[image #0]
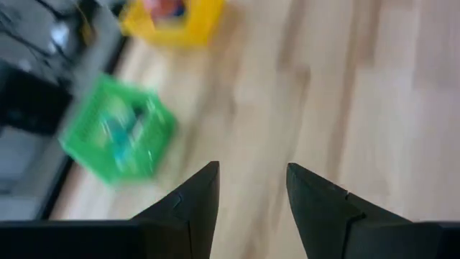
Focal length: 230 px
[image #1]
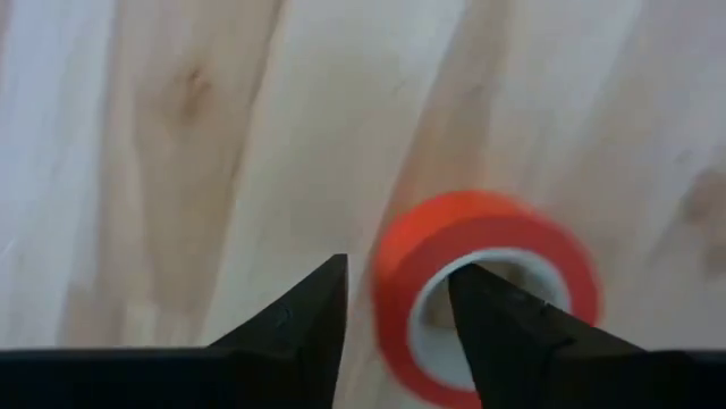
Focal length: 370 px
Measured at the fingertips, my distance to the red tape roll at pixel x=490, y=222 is 1.2 inches.
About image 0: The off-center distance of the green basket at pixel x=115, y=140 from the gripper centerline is 7.1 inches left.
